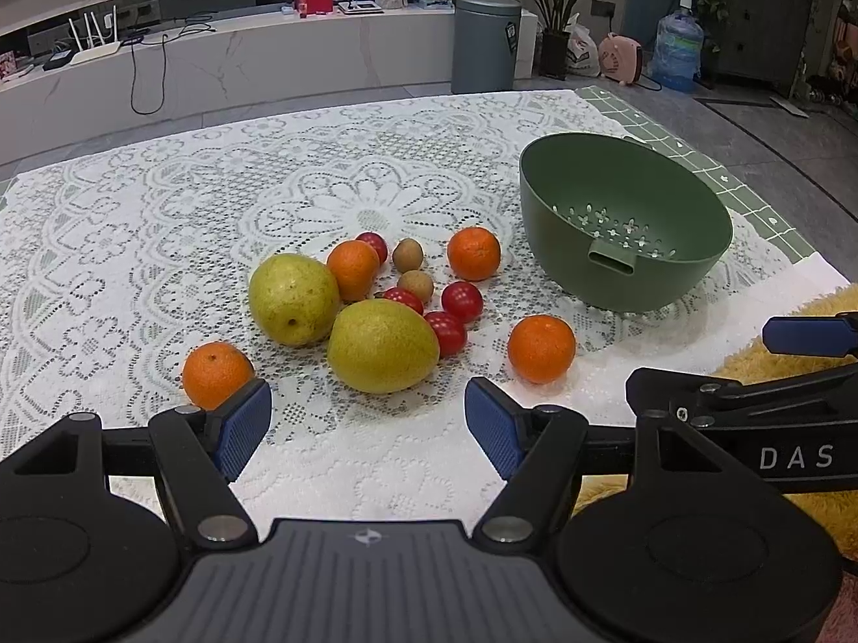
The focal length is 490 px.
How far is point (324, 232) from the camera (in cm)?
44.3
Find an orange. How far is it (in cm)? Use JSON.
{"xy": [543, 347], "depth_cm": 29.3}
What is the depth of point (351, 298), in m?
0.365
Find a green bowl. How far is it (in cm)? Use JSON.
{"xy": [622, 227], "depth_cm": 44.2}
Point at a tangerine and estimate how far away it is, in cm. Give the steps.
Position in the image: (474, 250)
Opposite edges: (447, 253), (500, 253)
Size in the image = 500 − 447 = 53 px
Actual size ≈ 4.3 cm
Distance from the camera = focal length × actual size ÷ size in the image = 490 × 4.3 ÷ 53 = 39.8 cm
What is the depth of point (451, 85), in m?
1.815
